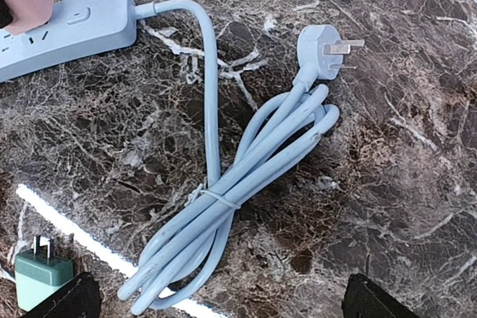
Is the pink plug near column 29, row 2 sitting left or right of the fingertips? From what I can see, left.
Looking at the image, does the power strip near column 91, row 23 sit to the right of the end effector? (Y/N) N.
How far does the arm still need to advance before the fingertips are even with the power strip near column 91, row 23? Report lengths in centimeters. That'd be 13.5 centimeters.
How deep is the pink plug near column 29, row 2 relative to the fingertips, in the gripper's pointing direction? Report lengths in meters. About 0.108 meters, forward only.
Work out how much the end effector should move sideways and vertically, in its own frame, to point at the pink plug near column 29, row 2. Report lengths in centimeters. It's 12.5 centimeters left and 10.9 centimeters up.
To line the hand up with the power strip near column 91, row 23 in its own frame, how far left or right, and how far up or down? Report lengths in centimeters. Move 9.1 centimeters left and 8.7 centimeters up.
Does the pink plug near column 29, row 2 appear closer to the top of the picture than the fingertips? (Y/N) Y.
